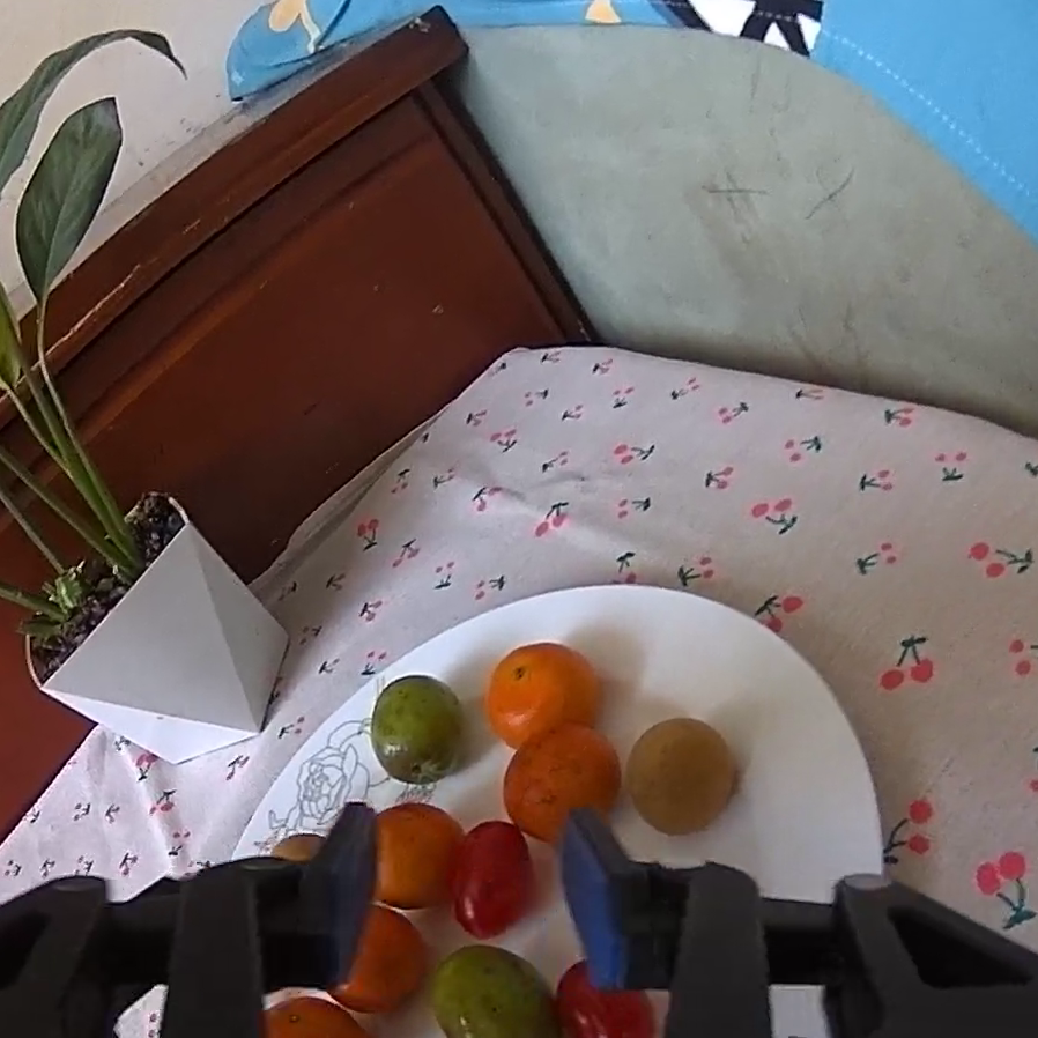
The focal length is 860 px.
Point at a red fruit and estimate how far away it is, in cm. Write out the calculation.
Pixel: (490, 877)
Edges: (449, 885), (534, 874)
Apparent size = √((534 − 449)² + (885 − 874)²) = 86 px
Actual size ≈ 2.2 cm
Distance = focal length × actual size / apparent size = 860 × 2.2 / 86 = 22.0 cm
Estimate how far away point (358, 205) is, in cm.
37.4
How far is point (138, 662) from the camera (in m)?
0.312
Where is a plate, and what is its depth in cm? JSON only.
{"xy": [798, 699], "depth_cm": 20.2}
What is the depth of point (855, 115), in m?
0.217
